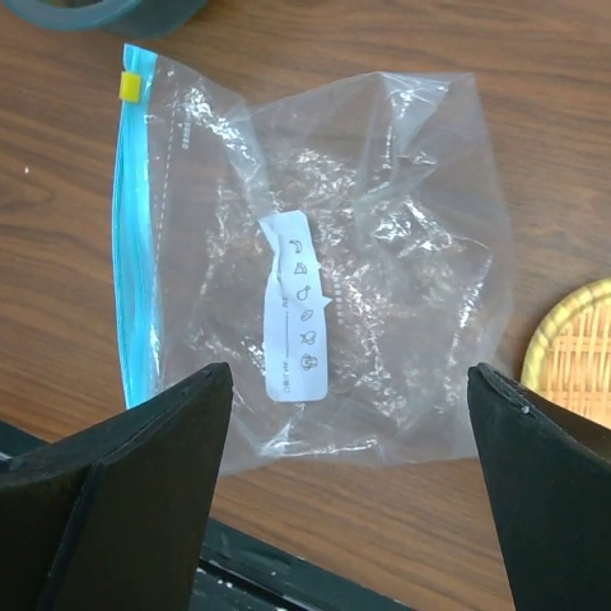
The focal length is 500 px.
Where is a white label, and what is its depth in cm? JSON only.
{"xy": [294, 299], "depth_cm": 32.3}
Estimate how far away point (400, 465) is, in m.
0.32
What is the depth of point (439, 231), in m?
0.27
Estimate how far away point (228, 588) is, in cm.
34.9
